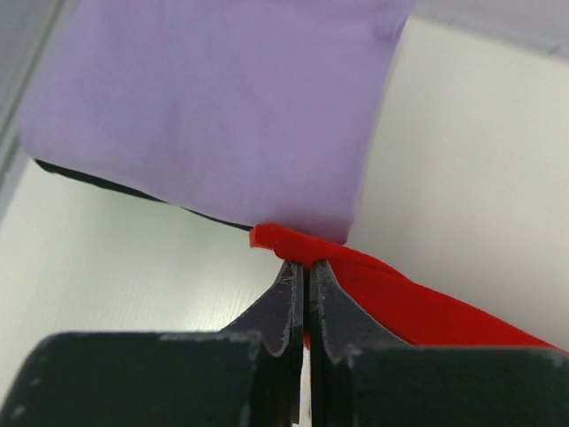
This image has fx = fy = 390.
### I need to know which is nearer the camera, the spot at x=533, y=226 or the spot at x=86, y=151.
spot at x=86, y=151

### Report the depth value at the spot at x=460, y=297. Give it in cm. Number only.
36.7

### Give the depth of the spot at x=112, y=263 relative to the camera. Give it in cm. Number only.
37.5

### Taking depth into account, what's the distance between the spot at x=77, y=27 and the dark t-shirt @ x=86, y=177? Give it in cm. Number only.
11.7

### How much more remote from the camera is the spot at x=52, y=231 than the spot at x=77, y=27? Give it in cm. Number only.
7.1

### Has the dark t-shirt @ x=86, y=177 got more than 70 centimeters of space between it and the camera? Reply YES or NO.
NO

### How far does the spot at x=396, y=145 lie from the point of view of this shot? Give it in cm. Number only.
40.3

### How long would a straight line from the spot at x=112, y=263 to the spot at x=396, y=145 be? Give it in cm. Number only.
30.9

